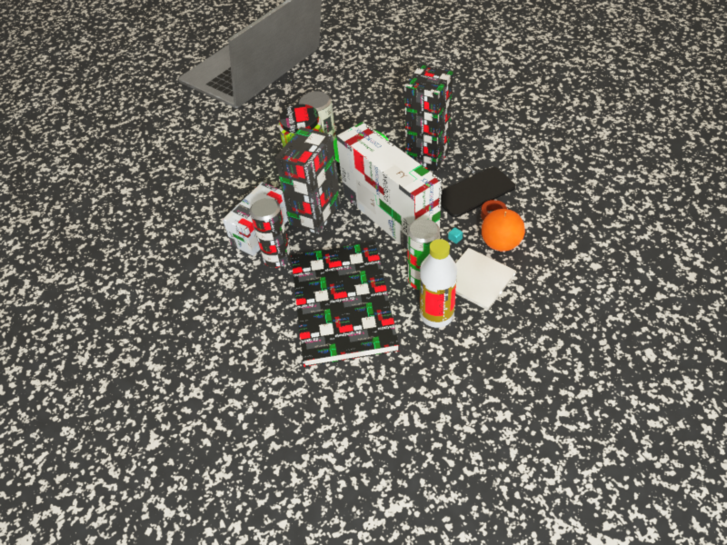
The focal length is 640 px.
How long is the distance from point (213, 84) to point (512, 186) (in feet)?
2.541

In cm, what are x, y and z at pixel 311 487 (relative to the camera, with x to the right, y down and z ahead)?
(-7.5, 30.8, 91.8)

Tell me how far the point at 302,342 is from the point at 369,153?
0.358m

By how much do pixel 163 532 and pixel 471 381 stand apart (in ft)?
1.645

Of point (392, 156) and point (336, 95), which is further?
point (336, 95)

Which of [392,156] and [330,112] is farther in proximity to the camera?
[330,112]

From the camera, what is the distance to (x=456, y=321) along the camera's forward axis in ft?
3.556

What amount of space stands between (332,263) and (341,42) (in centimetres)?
76.8

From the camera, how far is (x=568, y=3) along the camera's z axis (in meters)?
1.711

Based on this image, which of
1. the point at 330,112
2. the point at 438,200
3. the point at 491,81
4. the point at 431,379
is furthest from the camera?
the point at 491,81

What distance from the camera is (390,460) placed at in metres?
0.936

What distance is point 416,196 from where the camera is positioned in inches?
41.99

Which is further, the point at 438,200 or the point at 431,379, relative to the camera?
the point at 438,200

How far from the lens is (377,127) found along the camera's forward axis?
1.428 metres

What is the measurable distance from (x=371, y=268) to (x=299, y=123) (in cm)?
31.9

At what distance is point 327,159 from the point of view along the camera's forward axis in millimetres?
1165

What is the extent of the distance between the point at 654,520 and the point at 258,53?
1.194 m

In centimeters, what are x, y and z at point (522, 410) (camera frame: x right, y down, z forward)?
(24.1, 20.9, 97.3)

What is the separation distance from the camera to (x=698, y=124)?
53.71 inches

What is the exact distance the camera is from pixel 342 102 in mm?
1496

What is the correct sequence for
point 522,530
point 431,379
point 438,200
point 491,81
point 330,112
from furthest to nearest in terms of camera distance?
point 491,81
point 330,112
point 438,200
point 431,379
point 522,530

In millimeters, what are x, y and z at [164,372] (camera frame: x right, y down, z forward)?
(-329, 166, 1056)

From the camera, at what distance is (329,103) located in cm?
129.8
